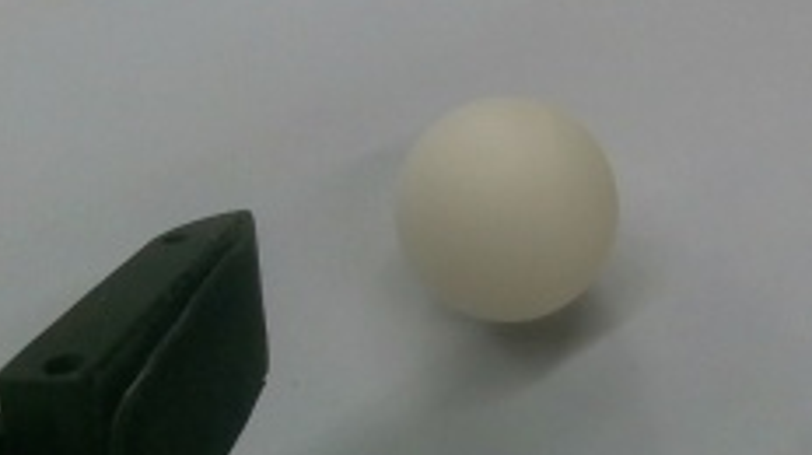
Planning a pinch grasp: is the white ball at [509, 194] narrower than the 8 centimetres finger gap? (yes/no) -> Yes
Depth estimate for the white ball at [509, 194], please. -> 4.8 inches
